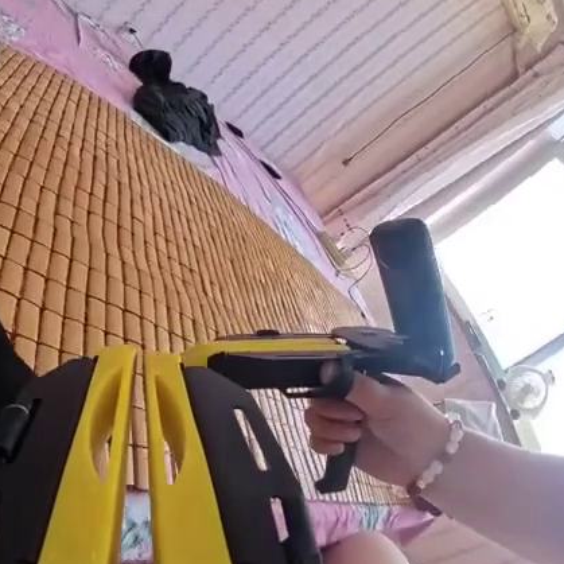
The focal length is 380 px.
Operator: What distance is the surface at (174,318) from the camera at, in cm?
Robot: 45.9 cm
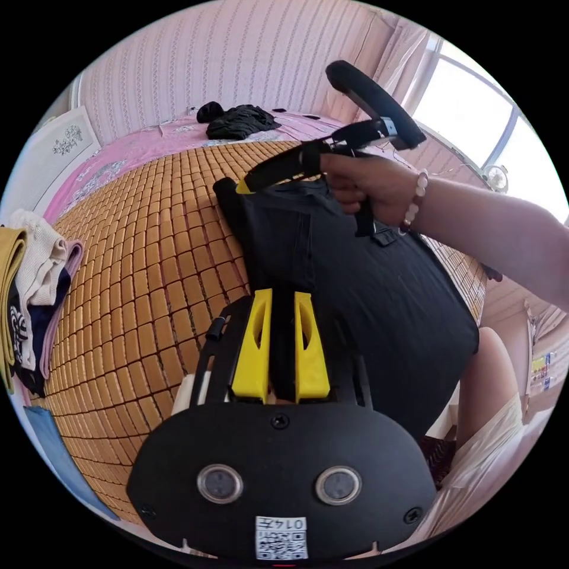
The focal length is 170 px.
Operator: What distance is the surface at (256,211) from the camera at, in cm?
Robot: 24.4 cm
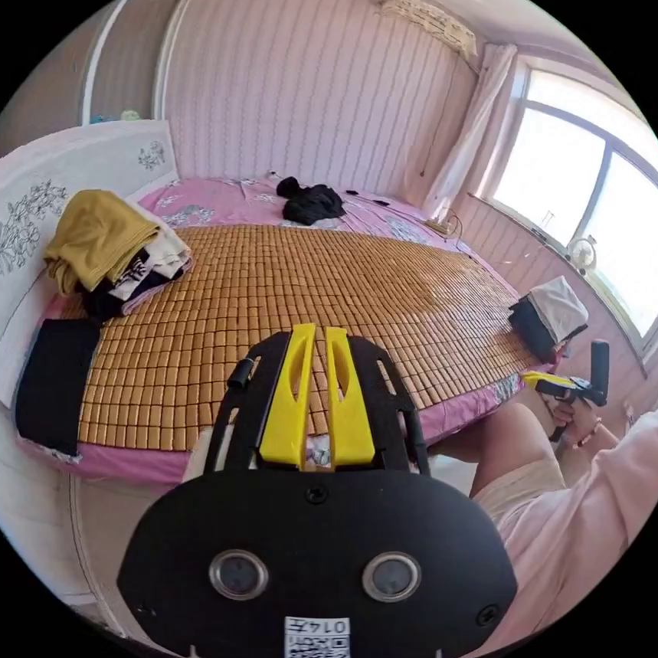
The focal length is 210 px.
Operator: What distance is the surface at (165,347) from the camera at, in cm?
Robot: 35.8 cm
